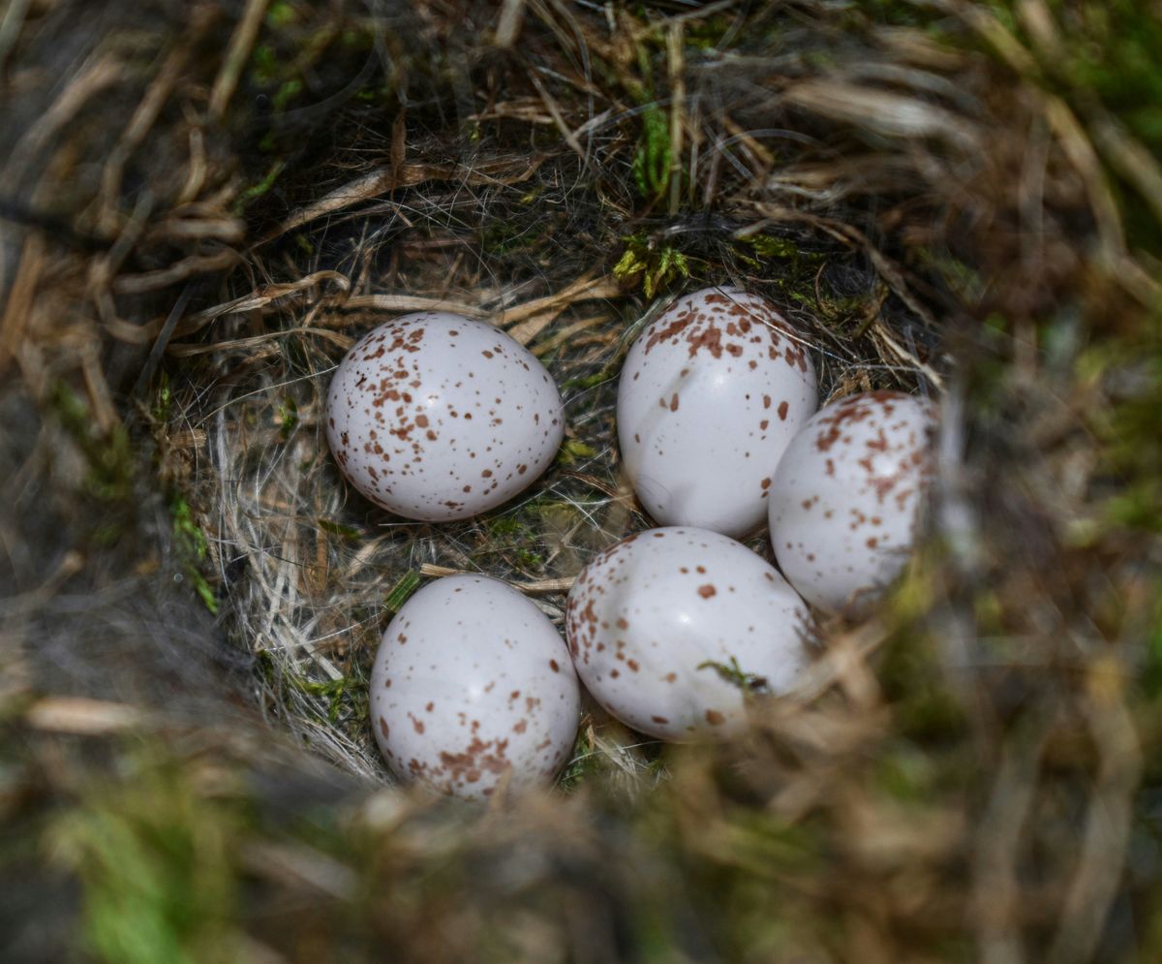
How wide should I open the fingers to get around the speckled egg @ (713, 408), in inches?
0.4 inches

